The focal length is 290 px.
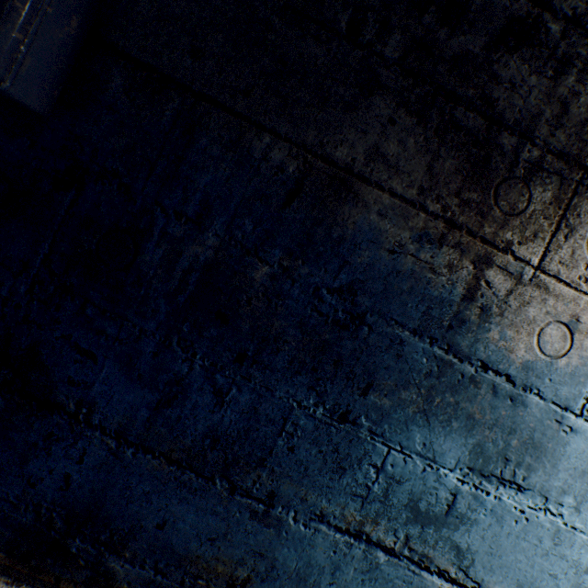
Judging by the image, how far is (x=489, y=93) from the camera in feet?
2.83

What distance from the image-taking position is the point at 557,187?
2.89 feet

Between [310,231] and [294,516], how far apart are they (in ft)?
2.78

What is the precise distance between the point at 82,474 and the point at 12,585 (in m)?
0.35

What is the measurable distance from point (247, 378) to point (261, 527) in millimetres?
453

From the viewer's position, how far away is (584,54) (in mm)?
860

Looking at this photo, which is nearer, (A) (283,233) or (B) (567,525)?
(A) (283,233)

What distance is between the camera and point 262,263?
851 mm

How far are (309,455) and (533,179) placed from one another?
3.48 ft

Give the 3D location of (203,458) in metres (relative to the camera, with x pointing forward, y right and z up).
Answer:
(0.86, -0.27, -0.48)

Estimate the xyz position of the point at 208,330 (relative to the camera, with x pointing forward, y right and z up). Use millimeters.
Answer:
(851, -249, -105)

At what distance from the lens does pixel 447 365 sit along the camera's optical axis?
884 millimetres

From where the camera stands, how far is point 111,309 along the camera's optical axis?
2.75 ft

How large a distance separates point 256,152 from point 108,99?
431 millimetres

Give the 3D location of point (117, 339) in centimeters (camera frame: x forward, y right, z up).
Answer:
(84, -51, -13)

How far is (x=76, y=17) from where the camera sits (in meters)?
0.76

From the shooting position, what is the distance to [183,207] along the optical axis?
0.84 m

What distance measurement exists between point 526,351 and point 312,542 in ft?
2.85

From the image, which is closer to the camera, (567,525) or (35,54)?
(35,54)

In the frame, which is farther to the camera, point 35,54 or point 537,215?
point 537,215

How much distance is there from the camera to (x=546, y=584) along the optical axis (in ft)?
3.02
